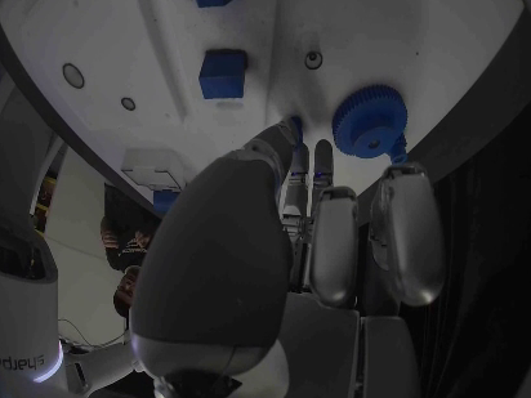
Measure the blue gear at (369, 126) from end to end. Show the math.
Actual span ≈ 4.7 cm
Edges: (369, 85), (369, 157)
Span in pixels = 157 - 85 = 72 px
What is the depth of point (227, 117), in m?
0.122
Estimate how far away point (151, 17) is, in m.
0.064
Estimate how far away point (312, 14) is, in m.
0.070
